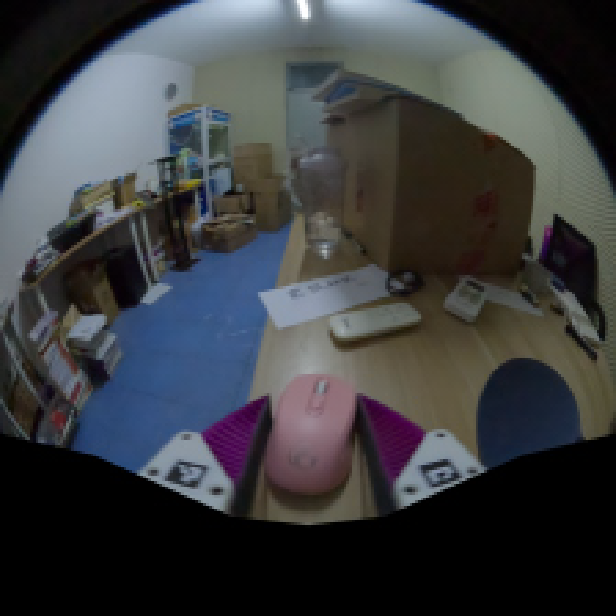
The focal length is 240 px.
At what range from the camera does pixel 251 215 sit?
2764mm

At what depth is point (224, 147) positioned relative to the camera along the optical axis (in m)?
2.81

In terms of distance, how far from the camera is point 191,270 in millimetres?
2106

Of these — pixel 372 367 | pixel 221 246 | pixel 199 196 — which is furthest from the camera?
pixel 199 196

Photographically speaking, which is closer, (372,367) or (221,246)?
(372,367)

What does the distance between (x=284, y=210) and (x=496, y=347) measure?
329.8 cm

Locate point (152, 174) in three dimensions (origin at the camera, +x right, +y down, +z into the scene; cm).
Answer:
(-189.9, -161.7, 211.3)

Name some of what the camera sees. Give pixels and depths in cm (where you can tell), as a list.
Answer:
- large cardboard box (427, 171): 29.2 cm
- pink mouse (312, 441): 13.0 cm
- screen (570, 262)
- white keyboard-like bar (375, 320): 28.0 cm
- clear bottle (323, 199)
- light wooden table (413, 372): 22.8 cm

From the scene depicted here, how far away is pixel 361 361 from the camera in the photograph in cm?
24.6

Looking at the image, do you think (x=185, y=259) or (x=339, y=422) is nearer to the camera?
(x=339, y=422)

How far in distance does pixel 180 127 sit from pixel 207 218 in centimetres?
146.8

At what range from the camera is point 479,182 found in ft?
0.97

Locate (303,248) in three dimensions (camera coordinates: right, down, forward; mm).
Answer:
(-10, -125, 506)

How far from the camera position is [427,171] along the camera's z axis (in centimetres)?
29.2

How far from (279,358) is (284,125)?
12.239 feet

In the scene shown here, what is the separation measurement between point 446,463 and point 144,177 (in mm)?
3190

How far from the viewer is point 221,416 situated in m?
0.91

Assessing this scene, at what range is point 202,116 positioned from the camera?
6.766 feet
